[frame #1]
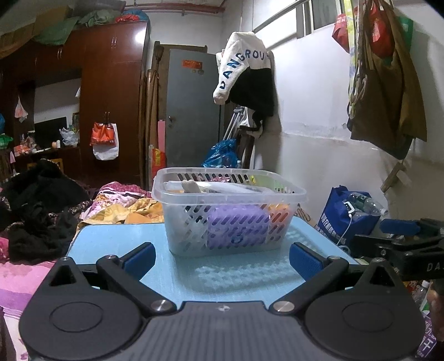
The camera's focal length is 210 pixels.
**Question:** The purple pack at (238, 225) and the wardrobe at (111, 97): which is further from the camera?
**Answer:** The wardrobe is more distant.

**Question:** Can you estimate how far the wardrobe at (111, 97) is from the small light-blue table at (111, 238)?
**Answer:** Just about 2.2 m.

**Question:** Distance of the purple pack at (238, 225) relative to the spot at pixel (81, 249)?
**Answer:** It comes to 0.3 m.

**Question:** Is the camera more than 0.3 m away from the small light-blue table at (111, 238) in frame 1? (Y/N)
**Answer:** Y

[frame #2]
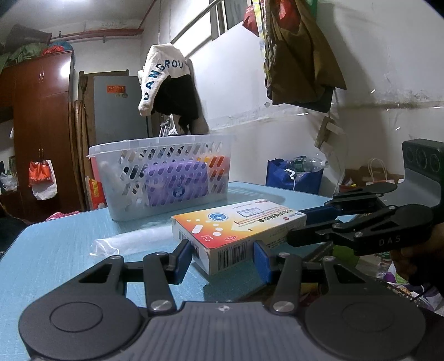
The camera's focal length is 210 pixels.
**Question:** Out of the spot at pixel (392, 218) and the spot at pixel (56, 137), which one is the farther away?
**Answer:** the spot at pixel (56, 137)

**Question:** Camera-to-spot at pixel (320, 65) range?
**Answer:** I'd say 0.5 m.

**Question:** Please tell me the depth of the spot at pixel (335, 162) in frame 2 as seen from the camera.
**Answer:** It's about 0.7 m away.

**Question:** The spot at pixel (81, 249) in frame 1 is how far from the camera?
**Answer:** Looks like 0.3 m.

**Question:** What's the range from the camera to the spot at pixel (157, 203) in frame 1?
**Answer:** Approximately 1.2 m.

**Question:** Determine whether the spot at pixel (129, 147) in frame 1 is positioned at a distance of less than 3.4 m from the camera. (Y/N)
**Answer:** Y

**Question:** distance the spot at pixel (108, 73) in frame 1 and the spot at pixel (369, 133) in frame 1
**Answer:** About 2.5 m.

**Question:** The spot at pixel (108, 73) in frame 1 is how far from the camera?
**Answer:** 1.8 m.

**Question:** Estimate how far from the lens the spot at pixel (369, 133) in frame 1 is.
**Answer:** 0.5 m from the camera.

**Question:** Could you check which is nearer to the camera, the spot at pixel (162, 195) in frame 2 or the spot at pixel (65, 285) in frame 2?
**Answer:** The spot at pixel (65, 285) in frame 2 is in front.

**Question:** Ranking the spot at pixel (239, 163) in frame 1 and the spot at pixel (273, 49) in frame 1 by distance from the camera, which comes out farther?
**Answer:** The spot at pixel (239, 163) in frame 1 lies farther out.

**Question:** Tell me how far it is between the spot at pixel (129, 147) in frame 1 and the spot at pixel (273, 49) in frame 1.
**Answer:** Just about 1.8 m.

